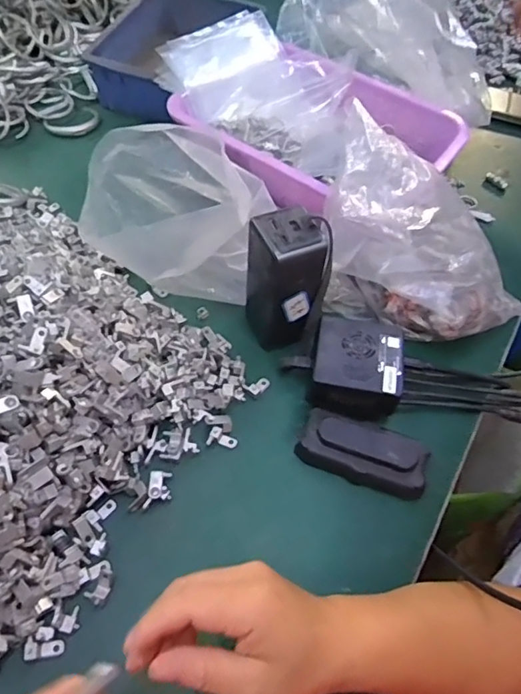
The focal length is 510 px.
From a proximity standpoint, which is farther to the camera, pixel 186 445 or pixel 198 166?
pixel 198 166

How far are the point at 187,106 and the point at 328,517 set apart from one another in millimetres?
484

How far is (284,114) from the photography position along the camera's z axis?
0.617 meters

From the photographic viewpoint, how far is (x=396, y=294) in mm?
464

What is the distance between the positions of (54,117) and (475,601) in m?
0.711

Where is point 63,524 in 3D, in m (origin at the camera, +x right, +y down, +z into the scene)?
(-0.148, 0.134, 0.381)

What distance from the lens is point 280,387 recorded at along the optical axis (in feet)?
1.536

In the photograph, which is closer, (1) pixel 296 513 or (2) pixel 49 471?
(2) pixel 49 471

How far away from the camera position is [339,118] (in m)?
0.589

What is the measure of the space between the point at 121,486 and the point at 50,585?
3.19 inches

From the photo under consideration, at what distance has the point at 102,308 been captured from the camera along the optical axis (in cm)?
45.8

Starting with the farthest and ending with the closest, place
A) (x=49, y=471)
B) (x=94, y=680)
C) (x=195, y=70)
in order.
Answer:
1. (x=195, y=70)
2. (x=49, y=471)
3. (x=94, y=680)

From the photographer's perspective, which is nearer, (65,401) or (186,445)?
(65,401)

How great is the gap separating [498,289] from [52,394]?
0.417 meters

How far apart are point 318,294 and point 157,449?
0.191 m

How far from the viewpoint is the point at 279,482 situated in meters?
0.417

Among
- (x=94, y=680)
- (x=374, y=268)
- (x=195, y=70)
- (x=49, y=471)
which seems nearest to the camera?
(x=94, y=680)

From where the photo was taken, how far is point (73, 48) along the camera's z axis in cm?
73.5

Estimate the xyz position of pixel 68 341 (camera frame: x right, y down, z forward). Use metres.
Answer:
(-0.151, -0.004, 0.398)

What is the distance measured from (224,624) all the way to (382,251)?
32.0 centimetres

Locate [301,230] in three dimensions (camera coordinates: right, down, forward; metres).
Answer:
(0.032, -0.092, 0.400)

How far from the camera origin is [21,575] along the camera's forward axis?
342 mm

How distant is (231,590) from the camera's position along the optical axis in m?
0.272
